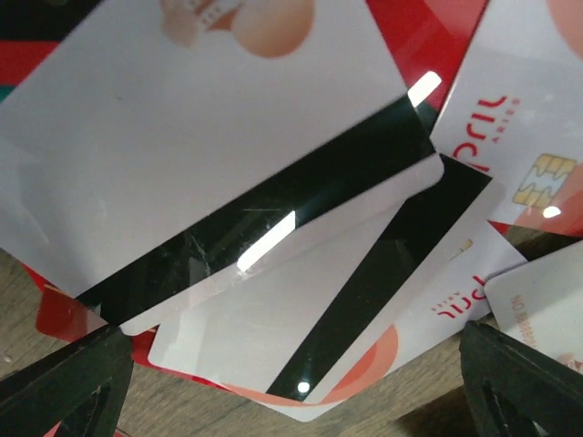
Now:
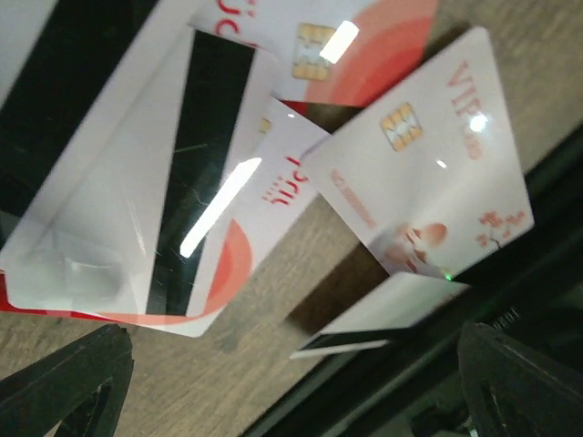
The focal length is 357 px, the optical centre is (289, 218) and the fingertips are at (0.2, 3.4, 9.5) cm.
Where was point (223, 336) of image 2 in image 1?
[329, 423]
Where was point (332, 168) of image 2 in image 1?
[516, 293]
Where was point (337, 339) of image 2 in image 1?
out of view
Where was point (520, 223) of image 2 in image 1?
out of view
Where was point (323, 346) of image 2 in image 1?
out of view
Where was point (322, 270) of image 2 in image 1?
[455, 380]
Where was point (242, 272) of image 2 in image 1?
[377, 372]
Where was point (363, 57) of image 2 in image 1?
out of view
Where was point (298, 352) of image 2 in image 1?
out of view
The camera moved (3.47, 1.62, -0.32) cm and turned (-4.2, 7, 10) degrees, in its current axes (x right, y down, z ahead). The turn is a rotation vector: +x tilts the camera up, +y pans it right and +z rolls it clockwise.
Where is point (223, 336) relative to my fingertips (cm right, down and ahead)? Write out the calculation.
Match in image 1: (329, 423)
Lens distortion: small
Without the rotation = (329, 423) rotated by (4.2, -7, -10) degrees = (316, 382)
Disparity in x = 316 - 223 = 93 px
Pixels from centre = 316 - 289 = 27 px
Depth = (focal length * move right - pixels from centre * move ahead) / disparity = (357 * 3.47 - 27 * (-0.32)) / 93 = (1238.79 - (-8.64)) / 93 = 1247.43 / 93 = 13.4 cm
Right of the camera = (x - centre x) * depth / focal length = (223 - 289) * 13.4 / 357 = -2.5 cm
Down from the camera = (y - centre y) * depth / focal length = (336 - 218) * 13.4 / 357 = 4.4 cm
Offset = (right, down, depth) - fingertips = (-2.5, 4.4, 13.4) - (0.2, 3.4, 9.5) = (-2.7, 1.0, 3.9) cm
Is that point where the fingertips would close? no
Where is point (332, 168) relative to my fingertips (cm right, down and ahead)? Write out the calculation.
Match in image 1: (516, 293)
Lens distortion: small
Without the rotation = (516, 293) rotated by (4.2, -7, -10) degrees = (464, 228)
Disparity in x = 464 - 332 = 132 px
Pixels from centre = 464 - 289 = 175 px
Depth = (focal length * move right - pixels from centre * move ahead) / disparity = (357 * 3.47 - 175 * (-0.32)) / 132 = (1238.79 - (-56)) / 132 = 1294.79 / 132 = 9.8 cm
Right of the camera = (x - centre x) * depth / focal length = (332 - 289) * 9.8 / 357 = 1.2 cm
Down from the camera = (y - centre y) * depth / focal length = (168 - 218) * 9.8 / 357 = -1.4 cm
Offset = (right, down, depth) - fingertips = (1.2, -1.4, 9.8) - (0.2, 3.4, 9.5) = (1.0, -4.8, 0.3) cm
Is that point where the fingertips would close? no
